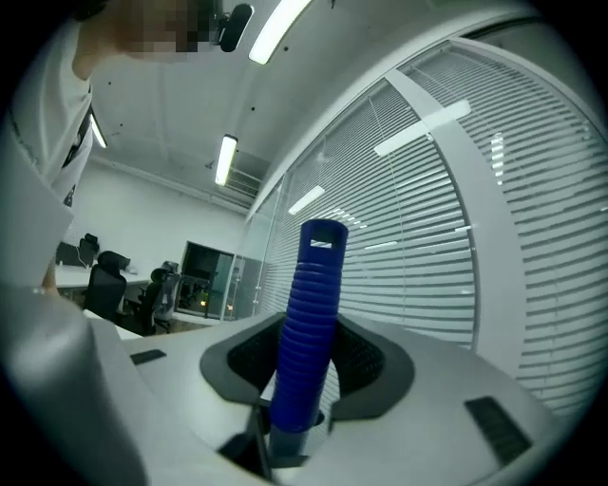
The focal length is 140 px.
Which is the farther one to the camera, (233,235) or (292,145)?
(233,235)

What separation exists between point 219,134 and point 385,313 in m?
3.461

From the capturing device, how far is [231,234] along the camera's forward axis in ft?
11.371

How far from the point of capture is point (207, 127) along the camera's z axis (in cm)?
192.4

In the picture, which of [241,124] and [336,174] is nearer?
[336,174]

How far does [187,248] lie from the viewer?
287.8 cm

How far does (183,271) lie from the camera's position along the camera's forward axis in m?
2.796

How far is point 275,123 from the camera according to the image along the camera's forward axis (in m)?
2.048

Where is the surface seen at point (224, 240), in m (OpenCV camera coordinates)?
(-2.103, -0.055, 3.350)

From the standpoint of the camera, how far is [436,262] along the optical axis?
23.7 cm

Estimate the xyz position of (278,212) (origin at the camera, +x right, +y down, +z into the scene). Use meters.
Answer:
(-0.260, -0.282, 1.281)

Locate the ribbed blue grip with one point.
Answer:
(309,323)

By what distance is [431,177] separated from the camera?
0.903 ft

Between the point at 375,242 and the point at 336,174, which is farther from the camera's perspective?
the point at 336,174

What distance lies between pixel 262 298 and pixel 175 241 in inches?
126.77

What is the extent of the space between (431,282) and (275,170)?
2.407 metres

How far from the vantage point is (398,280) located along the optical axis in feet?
0.988

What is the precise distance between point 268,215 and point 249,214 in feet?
5.839
